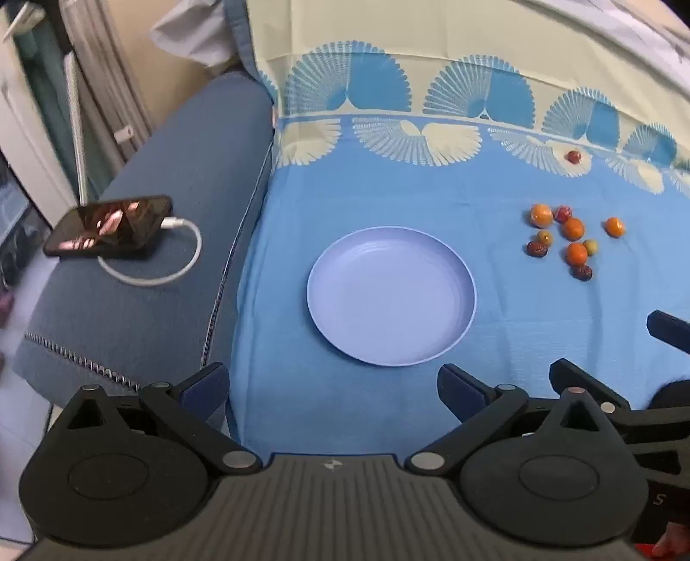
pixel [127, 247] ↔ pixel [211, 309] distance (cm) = 12.0
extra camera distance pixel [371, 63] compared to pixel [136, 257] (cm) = 27.2
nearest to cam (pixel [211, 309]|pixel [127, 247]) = pixel [127, 247]
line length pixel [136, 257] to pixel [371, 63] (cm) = 56.6
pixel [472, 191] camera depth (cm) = 49.6
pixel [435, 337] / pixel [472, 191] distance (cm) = 29.3
